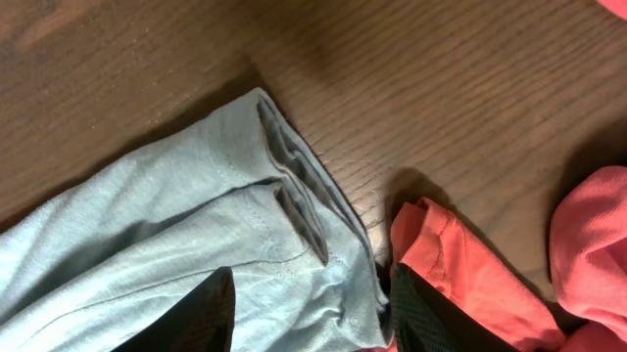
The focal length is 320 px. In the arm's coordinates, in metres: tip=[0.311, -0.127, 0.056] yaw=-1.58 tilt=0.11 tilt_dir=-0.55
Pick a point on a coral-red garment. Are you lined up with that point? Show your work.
Coral-red garment: at (438, 248)
Spot straight below the gripper: (304, 209)
Gap right in the image ≈ 0.063 m
Gap up in the image ≈ -0.017 m
Image right, in the arm's axes = (cos(yaw), sin(yaw)) = (cos(-1.58), sin(-1.58)) = (-0.009, -1.000)
Image up, in the arm's axes = (-sin(yaw), cos(yaw)) = (1.000, -0.009)
Move = gap right × image right + gap up × image up = 0.063 × (-0.009, -1.000) + (-0.017) × (1.000, -0.009) = (-0.018, -0.063) m
Target = tip + move = (0.311, -0.127) + (-0.018, -0.063) = (0.293, -0.190) m
Length of the move = √((-0.018)² + (-0.063)²) = 0.066 m
Lined up (within 0.02 m)? 0.066 ≥ 0.02, so no
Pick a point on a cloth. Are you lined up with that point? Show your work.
Cloth: at (220, 198)
Spot straight below the gripper: (304, 209)
Gap right in the image ≈ -0.038 m
Gap up in the image ≈ 0.006 m
Image right, in the arm's axes = (cos(yaw), sin(yaw)) = (cos(-1.58), sin(-1.58)) = (-0.009, -1.000)
Image up, in the arm's axes = (-sin(yaw), cos(yaw)) = (1.000, -0.009)
Move = gap right × image right + gap up × image up = -0.038 × (-0.009, -1.000) + 0.006 × (1.000, -0.009) = (0.006, 0.038) m
Target = tip + move = (0.311, -0.127) + (0.006, 0.038) = (0.317, -0.089) m
Length of the move = √(0.006² + 0.038²) = 0.038 m
Lined up (within 0.02 m)? 0.038 ≥ 0.02, so no
